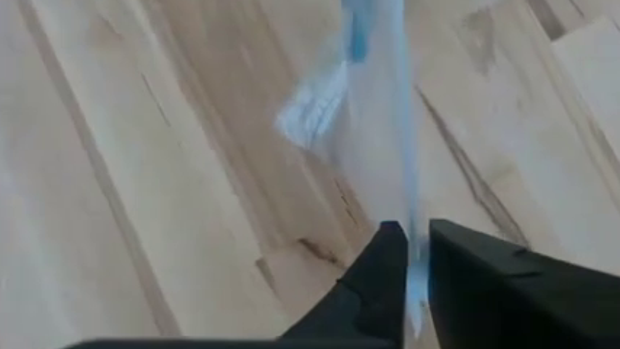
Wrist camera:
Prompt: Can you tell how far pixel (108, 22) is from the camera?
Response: Approximately 24.4 cm.

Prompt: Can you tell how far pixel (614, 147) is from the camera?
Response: Approximately 20.9 cm.

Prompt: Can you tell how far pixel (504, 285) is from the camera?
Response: Approximately 6.2 cm.

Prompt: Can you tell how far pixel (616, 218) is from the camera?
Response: Approximately 20.7 cm.

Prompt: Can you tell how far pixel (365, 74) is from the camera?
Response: Approximately 22.7 cm.

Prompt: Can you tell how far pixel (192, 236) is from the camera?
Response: Approximately 23.2 cm.

